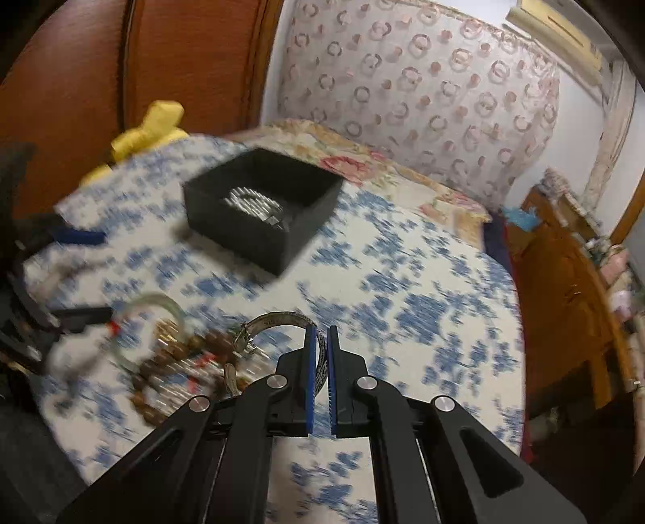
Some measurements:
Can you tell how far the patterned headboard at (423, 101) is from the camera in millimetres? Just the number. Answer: 1463
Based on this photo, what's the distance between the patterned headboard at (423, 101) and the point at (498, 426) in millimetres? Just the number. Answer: 2060
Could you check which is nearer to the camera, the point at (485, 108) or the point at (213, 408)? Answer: point at (213, 408)
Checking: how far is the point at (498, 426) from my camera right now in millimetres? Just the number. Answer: 158
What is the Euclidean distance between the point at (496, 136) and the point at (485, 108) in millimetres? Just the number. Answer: 239
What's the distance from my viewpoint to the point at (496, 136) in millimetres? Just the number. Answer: 1349
